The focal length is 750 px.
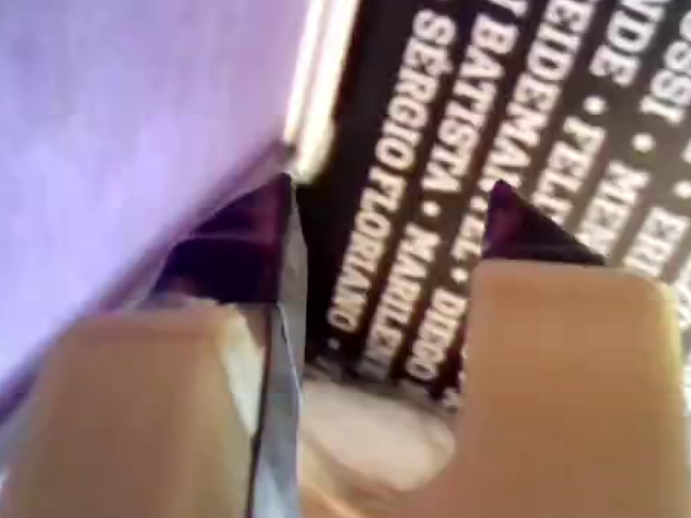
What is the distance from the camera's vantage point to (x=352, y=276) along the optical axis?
0.68m

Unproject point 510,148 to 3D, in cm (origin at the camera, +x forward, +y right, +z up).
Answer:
(56.9, 12.6, 8.5)

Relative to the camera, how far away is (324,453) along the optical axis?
63.0 centimetres

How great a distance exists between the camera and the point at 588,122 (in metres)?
0.54

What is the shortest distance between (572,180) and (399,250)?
0.16 metres

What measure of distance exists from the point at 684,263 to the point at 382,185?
248 mm

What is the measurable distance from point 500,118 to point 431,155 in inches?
2.51

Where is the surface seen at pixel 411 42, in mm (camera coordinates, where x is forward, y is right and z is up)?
(554, 49, 160)

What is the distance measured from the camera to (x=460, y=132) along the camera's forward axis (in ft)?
1.89

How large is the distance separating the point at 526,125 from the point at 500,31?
0.07 meters

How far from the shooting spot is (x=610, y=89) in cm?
52.1

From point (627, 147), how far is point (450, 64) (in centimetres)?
14.4

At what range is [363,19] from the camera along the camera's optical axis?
1.834ft

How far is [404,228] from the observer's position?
0.64 m

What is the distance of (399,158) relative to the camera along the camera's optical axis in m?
0.61

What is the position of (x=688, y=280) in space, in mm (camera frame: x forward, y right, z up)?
(570, 270, -17)

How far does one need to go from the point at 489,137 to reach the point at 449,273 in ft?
0.43

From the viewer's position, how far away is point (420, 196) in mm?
617
